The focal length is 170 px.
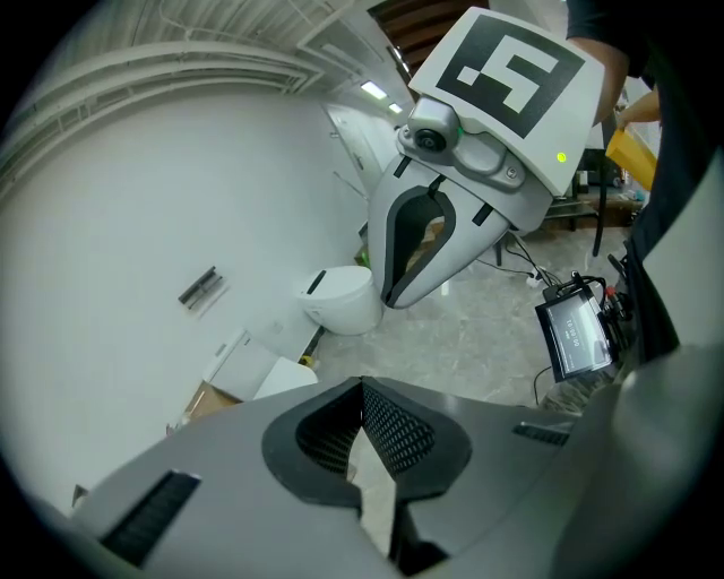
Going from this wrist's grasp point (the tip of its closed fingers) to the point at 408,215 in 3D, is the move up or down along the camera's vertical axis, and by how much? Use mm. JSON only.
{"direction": "up", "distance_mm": 109}

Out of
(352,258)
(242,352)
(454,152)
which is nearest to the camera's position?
(454,152)

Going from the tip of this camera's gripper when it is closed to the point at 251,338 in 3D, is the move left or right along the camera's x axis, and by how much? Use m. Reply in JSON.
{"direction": "left", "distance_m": 0.657}

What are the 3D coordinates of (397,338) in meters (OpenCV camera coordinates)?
(0.266, 0.360, 1.255)

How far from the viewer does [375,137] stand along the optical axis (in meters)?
3.227

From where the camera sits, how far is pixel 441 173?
0.084 m

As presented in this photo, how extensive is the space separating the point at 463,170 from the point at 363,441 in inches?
46.55

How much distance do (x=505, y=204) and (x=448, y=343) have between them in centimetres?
114.8

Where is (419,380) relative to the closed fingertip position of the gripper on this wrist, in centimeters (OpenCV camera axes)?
(33.8, 49.3, 83.8)

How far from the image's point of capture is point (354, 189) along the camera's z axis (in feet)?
7.786

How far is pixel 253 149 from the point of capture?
113.2 cm

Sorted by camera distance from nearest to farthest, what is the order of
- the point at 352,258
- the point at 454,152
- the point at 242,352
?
the point at 454,152
the point at 242,352
the point at 352,258

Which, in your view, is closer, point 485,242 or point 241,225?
point 485,242

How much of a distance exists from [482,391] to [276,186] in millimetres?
2179

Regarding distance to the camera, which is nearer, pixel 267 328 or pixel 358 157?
pixel 267 328

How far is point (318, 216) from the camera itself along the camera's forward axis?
1753mm

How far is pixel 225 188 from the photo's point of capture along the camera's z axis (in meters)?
0.975

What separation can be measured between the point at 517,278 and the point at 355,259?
1771mm

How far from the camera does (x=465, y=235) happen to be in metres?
0.089

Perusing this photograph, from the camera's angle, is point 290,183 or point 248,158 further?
point 290,183

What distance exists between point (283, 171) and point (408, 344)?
1.938 metres

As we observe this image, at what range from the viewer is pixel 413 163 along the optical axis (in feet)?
0.305

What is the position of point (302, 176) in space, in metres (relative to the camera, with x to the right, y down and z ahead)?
(-0.645, -1.236, 1.594)

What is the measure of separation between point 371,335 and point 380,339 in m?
0.106

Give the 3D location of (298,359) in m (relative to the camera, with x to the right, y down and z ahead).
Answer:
(-0.570, 0.603, 1.408)

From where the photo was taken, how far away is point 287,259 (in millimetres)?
1419

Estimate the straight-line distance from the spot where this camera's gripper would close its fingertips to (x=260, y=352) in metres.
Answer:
1.065
